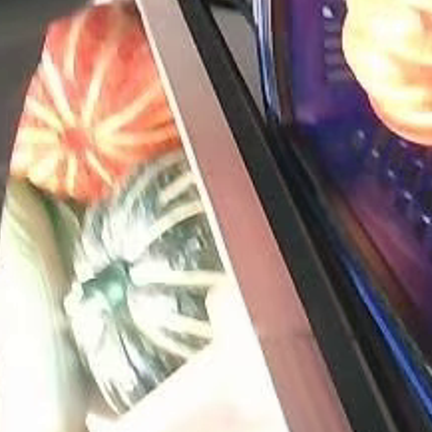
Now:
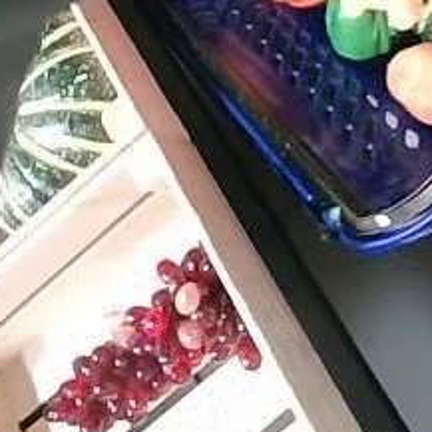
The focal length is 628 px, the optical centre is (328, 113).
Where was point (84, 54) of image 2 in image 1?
[198, 215]
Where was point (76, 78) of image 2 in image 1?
[188, 246]
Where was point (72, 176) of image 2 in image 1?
[179, 363]
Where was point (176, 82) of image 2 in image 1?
[296, 256]
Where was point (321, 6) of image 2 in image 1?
out of view
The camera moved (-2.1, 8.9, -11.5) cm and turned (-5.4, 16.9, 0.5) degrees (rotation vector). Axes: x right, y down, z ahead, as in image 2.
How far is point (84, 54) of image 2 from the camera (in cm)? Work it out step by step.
Same point in image 1: (198, 215)
Lens distortion: small
Corrected for the turn = (198, 215) rotated by (5.4, -16.9, -0.5) degrees = (-11, 165)
Shift in y = 165 - 54 = 111 px
Pixels from centre = 165 - 113 = 52 px
Depth = (focal length * move down - pixels from centre * move ahead) / shift = (628 * 8.9 - 52 * (-11.5)) / 111 = (5589.2 - (-598)) / 111 = 6187.2 / 111 = 55.7 cm
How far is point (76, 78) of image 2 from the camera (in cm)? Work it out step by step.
Same point in image 1: (188, 246)
Lens distortion: small
Corrected for the turn = (188, 246) rotated by (5.4, -16.9, -0.5) degrees = (-21, 199)
Shift in y = 199 - 78 = 121 px
Pixels from centre = 199 - 113 = 86 px
Depth = (focal length * move down - pixels from centre * move ahead) / shift = (628 * 8.9 - 86 * (-11.5)) / 121 = (5589.2 - (-989)) / 121 = 6578.2 / 121 = 54.4 cm
